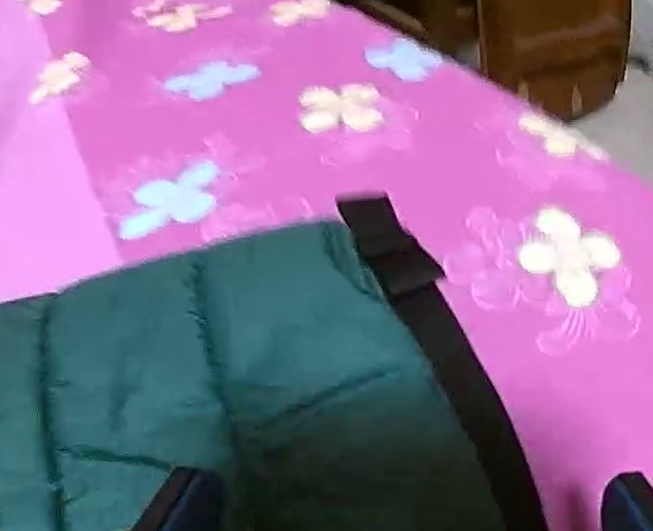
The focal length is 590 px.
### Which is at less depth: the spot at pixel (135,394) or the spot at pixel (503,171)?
The spot at pixel (135,394) is closer.

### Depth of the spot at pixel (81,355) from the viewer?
That's 13.2 cm.

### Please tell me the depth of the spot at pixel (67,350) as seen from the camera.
About 13.3 cm.

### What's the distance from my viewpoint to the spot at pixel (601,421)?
Depth: 14.0 cm.

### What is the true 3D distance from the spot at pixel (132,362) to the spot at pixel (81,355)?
Roughly 1.5 cm in a straight line.

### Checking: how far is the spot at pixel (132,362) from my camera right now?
12.8 cm.

